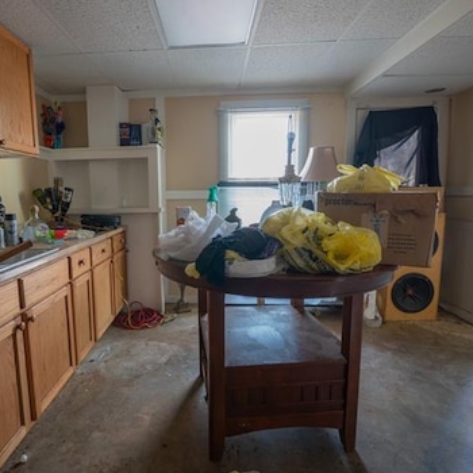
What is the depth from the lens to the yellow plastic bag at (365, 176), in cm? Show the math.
Edge pixels: (328, 182), (403, 182)
Actual size across the view: about 32.3 cm
Size in the image = 403 - 328 = 75 px
Focal length: about 300 px
Distance from the camera = focal length * actual size / size in the image = 300 * 32.3 / 75 = 129.2 cm
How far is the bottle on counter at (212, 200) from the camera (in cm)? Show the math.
Edge pixels: (212, 185), (210, 218)
Actual size across the view: about 28.3 cm
Size in the image = sqrt((212 - 210)^2 + (218 - 185)^2) = 33 px
Distance from the camera = focal length * actual size / size in the image = 300 * 28.3 / 33 = 257.3 cm
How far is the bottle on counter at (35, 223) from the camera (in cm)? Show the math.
Edge pixels: (35, 205), (35, 241)
Actual size across the view: about 25.8 cm
Size in the image = 241 - 205 = 36 px
Distance from the camera = focal length * actual size / size in the image = 300 * 25.8 / 36 = 215.0 cm
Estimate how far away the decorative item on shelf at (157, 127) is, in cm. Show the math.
Edge pixels: (154, 108), (155, 144)
Actual size across the view: about 35.1 cm
Size in the image = sqrt((155 - 154)^2 + (144 - 108)^2) = 36 px
Distance from the camera = focal length * actual size / size in the image = 300 * 35.1 / 36 = 292.5 cm
